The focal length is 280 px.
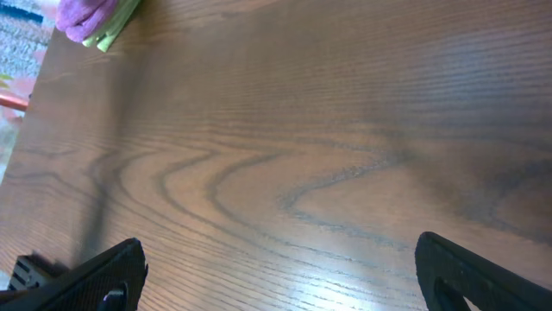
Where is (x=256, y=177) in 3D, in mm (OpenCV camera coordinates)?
(-16, 22, 271)

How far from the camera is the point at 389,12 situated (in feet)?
0.772

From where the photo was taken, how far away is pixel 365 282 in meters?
0.196

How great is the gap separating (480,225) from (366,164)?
0.262 feet

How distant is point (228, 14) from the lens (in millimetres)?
361

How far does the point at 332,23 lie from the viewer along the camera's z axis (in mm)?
265

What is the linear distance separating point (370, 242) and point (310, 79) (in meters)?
0.153

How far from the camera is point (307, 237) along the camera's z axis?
0.749 ft

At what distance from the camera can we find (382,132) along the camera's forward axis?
21.4 cm

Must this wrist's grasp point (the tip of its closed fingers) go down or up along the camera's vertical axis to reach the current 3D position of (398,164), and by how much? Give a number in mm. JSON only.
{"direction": "up", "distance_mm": 27}

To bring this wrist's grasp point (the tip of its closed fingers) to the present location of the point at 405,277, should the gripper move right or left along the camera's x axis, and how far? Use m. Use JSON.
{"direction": "right", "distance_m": 0.087}

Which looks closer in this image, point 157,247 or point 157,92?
point 157,247

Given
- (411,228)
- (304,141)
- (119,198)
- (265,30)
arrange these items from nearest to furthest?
(411,228), (304,141), (265,30), (119,198)

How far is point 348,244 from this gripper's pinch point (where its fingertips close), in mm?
131

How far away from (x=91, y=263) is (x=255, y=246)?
0.191m

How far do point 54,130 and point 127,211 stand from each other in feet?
1.291

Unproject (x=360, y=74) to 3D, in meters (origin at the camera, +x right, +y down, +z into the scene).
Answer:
(0.074, -0.067, 0.236)

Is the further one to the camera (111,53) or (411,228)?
(111,53)

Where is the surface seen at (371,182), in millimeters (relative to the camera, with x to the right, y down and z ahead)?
(74, 21, 210)

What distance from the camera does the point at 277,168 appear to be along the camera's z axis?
0.856 ft

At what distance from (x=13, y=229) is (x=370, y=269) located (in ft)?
2.528

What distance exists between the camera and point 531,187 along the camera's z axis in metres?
0.159

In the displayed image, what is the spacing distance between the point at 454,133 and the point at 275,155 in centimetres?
14.4

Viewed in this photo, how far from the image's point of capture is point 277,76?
11.35 inches

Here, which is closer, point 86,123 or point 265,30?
point 265,30

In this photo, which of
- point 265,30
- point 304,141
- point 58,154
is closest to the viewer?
point 304,141

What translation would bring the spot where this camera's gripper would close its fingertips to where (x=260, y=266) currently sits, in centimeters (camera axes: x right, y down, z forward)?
(-1.2, 6.4, 15.1)
